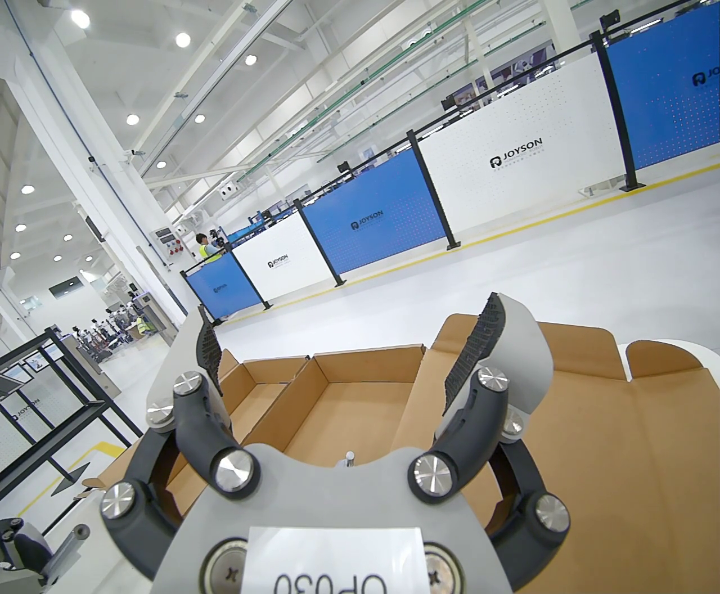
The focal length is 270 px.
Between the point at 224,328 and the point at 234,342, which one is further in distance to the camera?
the point at 224,328

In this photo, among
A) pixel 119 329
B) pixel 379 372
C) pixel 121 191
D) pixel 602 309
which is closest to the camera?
pixel 379 372

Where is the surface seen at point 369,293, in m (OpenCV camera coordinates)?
(0.072, 0.148, 2.518)

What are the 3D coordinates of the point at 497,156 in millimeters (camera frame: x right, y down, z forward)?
(1114, -989, 2212)

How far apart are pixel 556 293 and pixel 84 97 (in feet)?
13.205

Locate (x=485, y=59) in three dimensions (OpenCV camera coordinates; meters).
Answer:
(1.894, -3.331, 4.036)

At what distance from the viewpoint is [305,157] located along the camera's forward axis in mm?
4755

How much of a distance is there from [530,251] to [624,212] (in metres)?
0.656

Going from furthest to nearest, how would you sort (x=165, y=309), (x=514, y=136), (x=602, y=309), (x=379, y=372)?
(x=165, y=309) > (x=514, y=136) > (x=602, y=309) > (x=379, y=372)

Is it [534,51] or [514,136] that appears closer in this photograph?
[514,136]

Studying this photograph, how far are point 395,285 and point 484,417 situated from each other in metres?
2.356

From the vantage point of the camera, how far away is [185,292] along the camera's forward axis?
3.018m

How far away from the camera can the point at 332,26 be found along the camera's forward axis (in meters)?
3.739

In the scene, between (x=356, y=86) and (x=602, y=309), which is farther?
(x=356, y=86)

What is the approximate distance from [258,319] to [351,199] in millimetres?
1896

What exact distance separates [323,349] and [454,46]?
482.9 centimetres

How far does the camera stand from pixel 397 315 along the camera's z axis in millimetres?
1938

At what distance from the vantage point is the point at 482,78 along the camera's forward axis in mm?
4122

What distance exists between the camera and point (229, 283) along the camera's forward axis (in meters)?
3.390

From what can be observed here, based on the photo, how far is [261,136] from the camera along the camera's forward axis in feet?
15.629

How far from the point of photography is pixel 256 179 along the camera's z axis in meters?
4.889

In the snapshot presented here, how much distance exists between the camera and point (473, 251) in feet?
7.568

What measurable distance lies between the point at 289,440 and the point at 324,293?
8.872 feet
